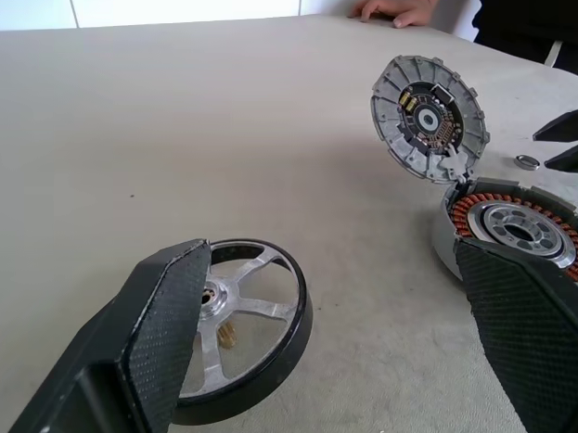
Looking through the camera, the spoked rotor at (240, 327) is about 15.7 cm away.
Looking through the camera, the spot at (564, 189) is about 26.9 cm away.
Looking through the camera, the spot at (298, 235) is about 20.6 cm away.
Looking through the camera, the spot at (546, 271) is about 6.9 cm away.
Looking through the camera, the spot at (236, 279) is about 14.3 cm away.
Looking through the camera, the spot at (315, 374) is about 14.5 cm away.
